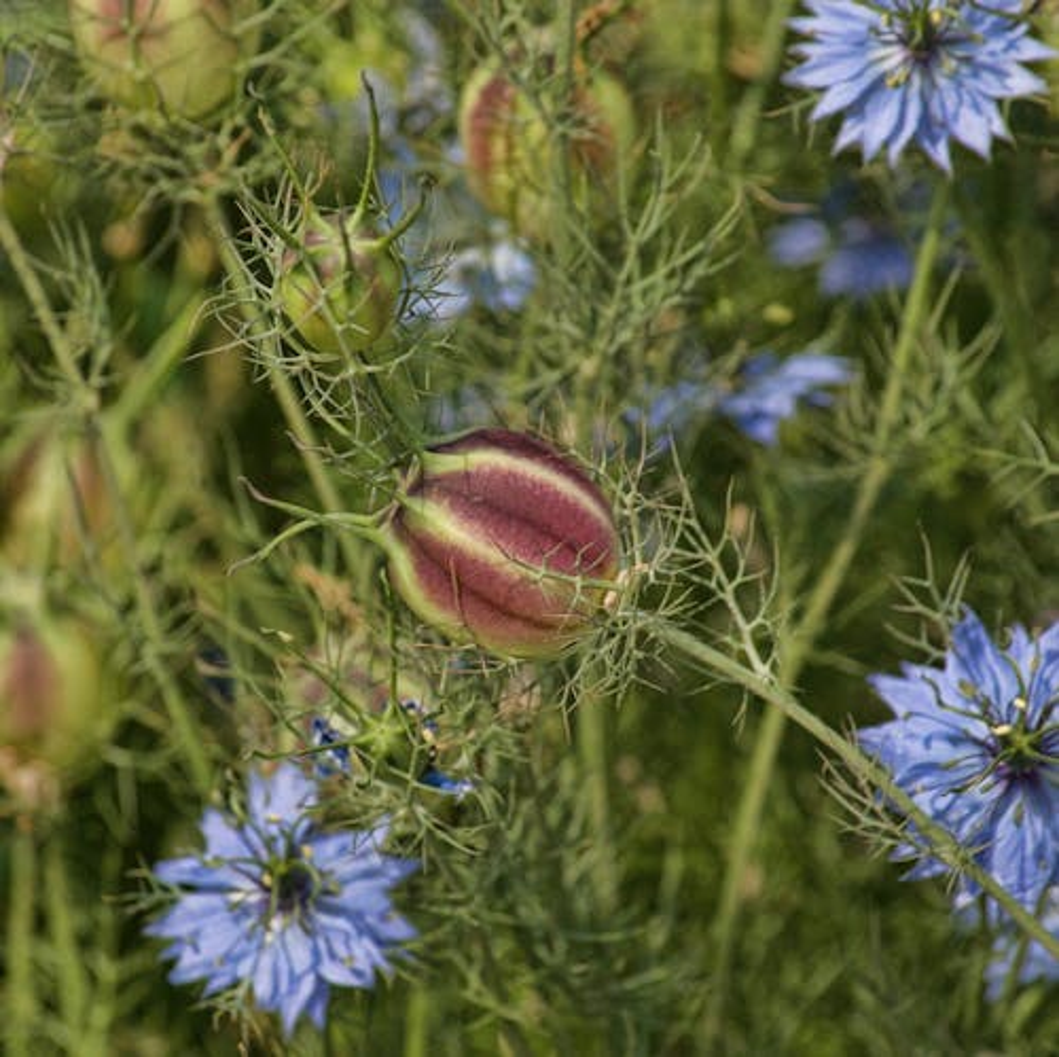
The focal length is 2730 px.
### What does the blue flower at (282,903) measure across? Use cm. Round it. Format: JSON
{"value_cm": 4}

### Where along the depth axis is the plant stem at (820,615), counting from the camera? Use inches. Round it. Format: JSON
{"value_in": 16}

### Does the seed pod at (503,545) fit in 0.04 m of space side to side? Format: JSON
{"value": true}

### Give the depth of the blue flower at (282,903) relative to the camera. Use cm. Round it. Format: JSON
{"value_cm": 37}

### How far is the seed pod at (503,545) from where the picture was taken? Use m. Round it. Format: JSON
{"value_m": 0.31}

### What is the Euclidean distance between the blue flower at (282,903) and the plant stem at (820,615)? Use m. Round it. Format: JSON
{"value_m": 0.09}

